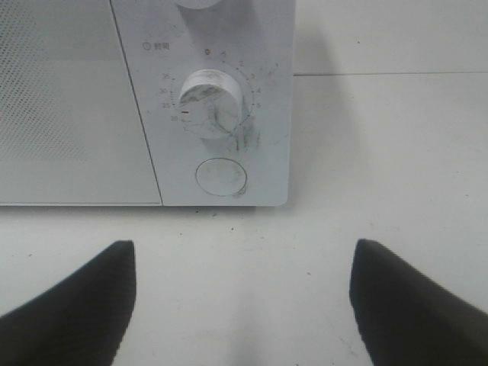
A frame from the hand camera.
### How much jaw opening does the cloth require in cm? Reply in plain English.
I'd need a view that shows the cloth, and this one doesn't.

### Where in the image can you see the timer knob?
(212, 103)

